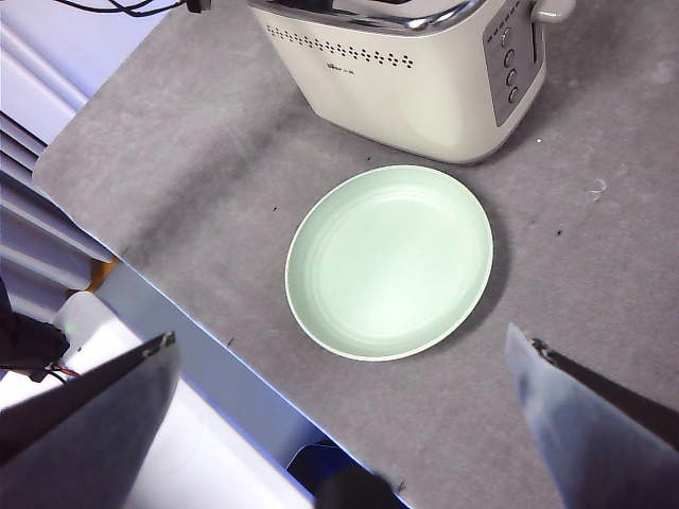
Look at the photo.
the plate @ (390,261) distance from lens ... 18 inches.
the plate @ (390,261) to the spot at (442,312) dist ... 3 inches.
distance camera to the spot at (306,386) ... 17 inches.
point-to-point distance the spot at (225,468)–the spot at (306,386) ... 4 inches.
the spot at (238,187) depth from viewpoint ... 23 inches.
